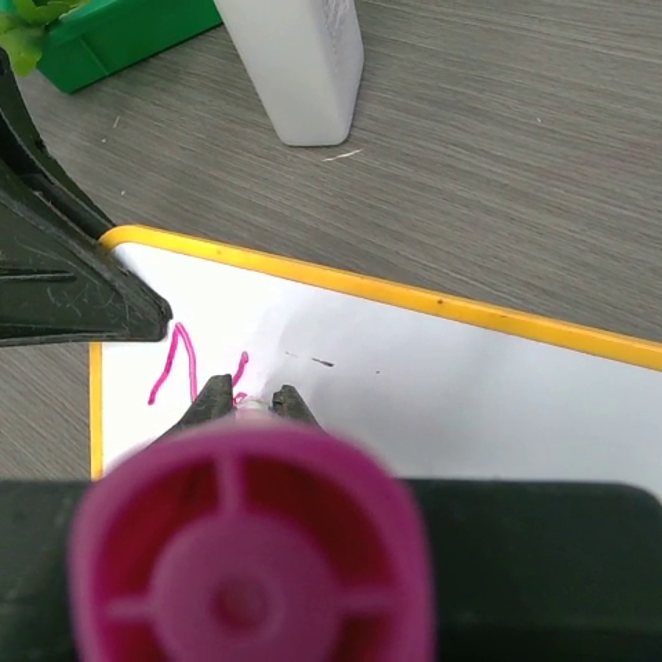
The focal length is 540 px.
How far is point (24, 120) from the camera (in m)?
0.20
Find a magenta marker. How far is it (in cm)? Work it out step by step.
Location: (298, 586)
Endpoints: (72, 539), (425, 539)
Size in pixels = 425 - 72 = 353 px
True size: about 2.9 cm
Distance from the camera = focal length * true size / size in pixels = 540 * 2.9 / 353 = 4.4 cm
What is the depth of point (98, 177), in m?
0.40
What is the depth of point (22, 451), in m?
0.35
